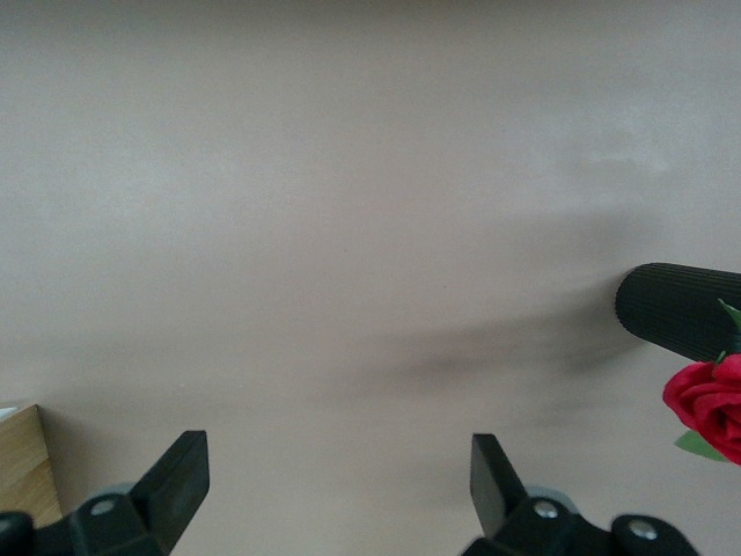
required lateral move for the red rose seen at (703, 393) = Right.
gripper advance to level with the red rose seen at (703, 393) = 6 cm.
